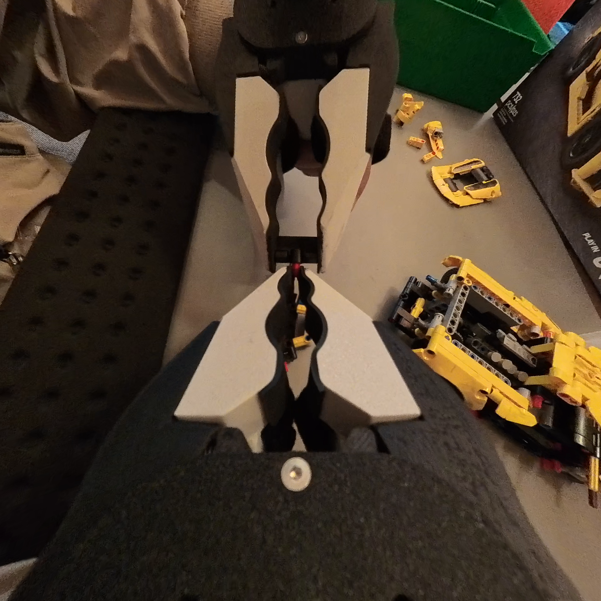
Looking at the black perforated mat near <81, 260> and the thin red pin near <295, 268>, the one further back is the black perforated mat.
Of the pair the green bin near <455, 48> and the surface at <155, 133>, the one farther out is the green bin near <455, 48>.
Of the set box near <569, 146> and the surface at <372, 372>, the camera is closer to the surface at <372, 372>.
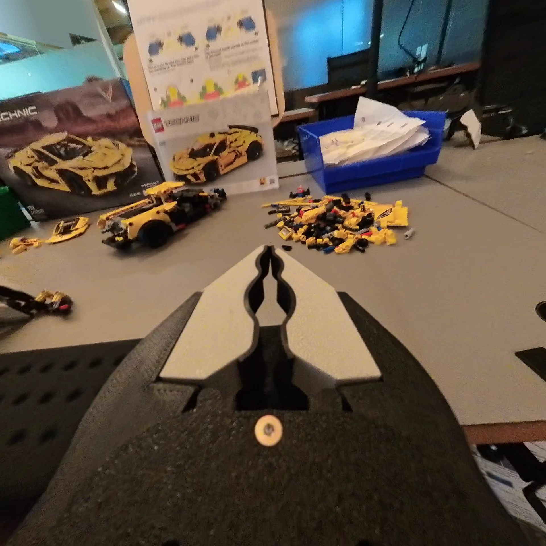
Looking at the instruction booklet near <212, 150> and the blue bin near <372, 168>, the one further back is the instruction booklet.
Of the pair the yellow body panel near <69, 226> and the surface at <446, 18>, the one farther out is the surface at <446, 18>.
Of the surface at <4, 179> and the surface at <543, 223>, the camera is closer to the surface at <543, 223>.
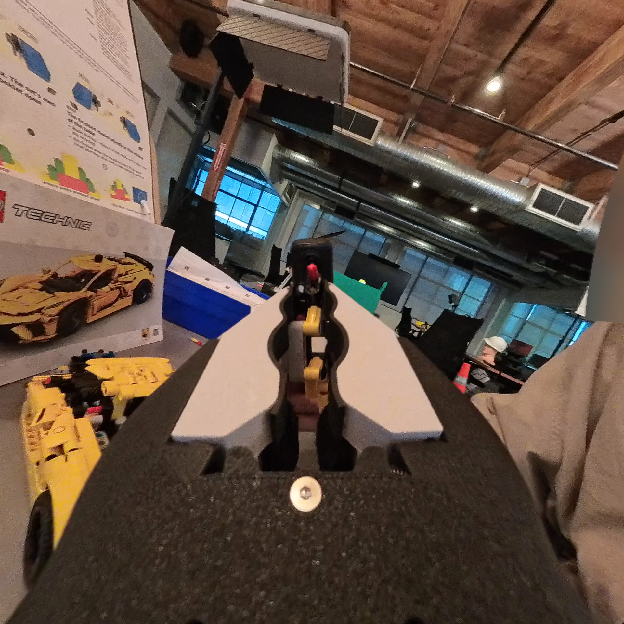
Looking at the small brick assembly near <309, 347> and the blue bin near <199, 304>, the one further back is the blue bin.
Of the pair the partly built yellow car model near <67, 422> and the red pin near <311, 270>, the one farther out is the partly built yellow car model.
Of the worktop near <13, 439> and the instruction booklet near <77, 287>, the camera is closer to the worktop.
